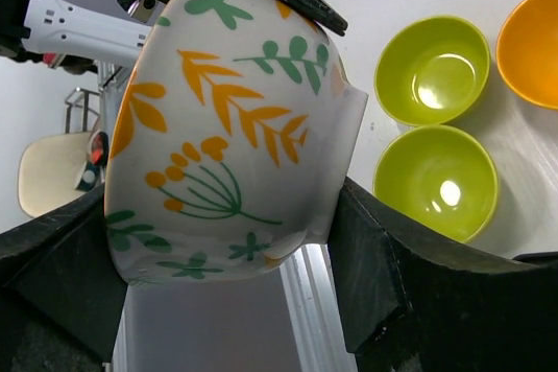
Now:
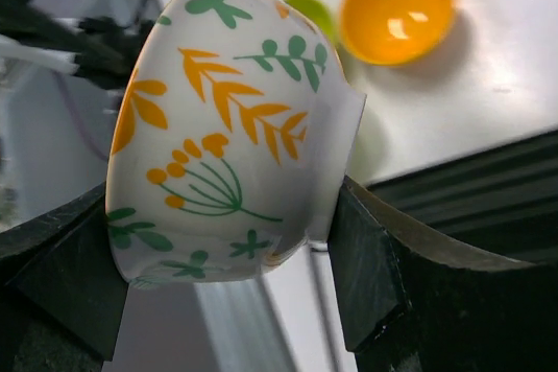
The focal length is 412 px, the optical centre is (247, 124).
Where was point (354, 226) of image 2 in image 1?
on the gripper
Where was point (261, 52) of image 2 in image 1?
moved
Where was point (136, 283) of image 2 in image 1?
on the gripper
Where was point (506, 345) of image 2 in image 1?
on the gripper
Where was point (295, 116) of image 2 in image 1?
moved
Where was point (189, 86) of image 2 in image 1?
moved
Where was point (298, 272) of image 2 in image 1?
hidden
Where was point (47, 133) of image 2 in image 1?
hidden
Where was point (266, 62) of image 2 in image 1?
moved
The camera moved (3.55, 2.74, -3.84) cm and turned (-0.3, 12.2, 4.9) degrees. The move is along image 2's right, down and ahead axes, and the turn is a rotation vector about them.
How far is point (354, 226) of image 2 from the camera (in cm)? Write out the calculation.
In image 1: it moves with the camera, so can't triangulate
Estimated depth ≈ 10.2 cm
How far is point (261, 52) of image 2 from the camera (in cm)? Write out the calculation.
In image 1: it moved, so can't triangulate
Estimated depth ≈ 10.7 cm
